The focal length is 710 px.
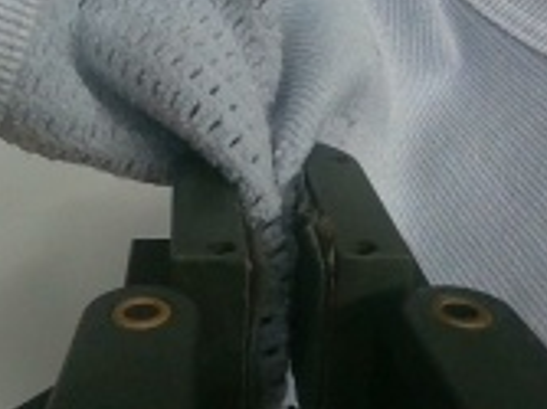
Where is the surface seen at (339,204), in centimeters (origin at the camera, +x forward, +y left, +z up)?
(9.4, -0.8, 0.0)

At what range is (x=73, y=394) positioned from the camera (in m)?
0.060

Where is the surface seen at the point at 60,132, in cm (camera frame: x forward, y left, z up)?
(9.8, 3.0, 1.0)

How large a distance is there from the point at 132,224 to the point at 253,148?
0.174m

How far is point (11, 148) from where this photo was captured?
26.2 cm

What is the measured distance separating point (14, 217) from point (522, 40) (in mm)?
176

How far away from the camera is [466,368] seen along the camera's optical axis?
66 millimetres

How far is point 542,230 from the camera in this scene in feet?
0.584

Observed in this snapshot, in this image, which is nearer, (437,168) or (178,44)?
(178,44)

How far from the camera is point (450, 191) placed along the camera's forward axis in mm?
183

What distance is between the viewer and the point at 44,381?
23.1 cm

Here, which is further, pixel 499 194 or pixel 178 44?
pixel 499 194

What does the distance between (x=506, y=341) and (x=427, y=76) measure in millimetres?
124

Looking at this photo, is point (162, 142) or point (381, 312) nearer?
point (381, 312)

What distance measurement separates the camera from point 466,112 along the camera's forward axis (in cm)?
18.8

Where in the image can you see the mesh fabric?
(280, 211)

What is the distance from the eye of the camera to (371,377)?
0.276ft

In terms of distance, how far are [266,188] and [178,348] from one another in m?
0.036
